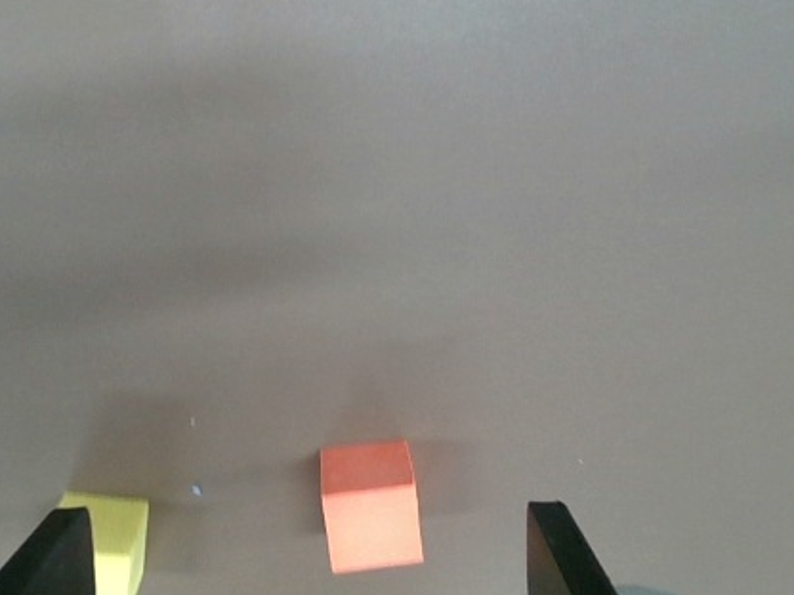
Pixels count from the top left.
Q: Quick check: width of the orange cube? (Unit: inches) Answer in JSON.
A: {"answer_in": 2.5}
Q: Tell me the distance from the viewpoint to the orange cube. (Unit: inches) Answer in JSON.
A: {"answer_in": 18.9}
